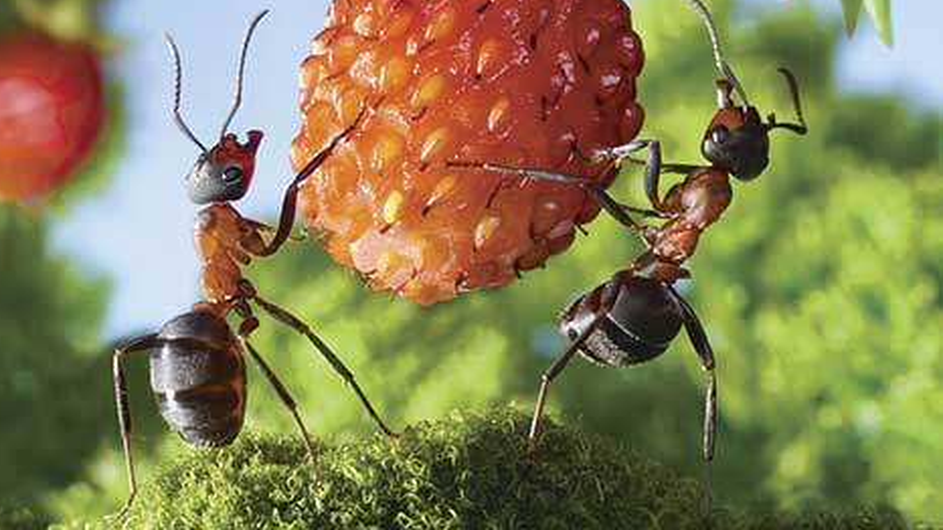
Operator: The ant at pixel (207, 330), length end to end? Answer in cm. A rough figure will do. Just the number.
Robot: 1
